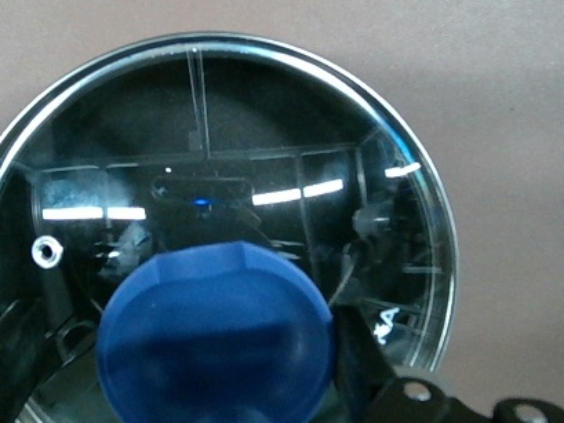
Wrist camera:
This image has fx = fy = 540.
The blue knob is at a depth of 14 centimetres.
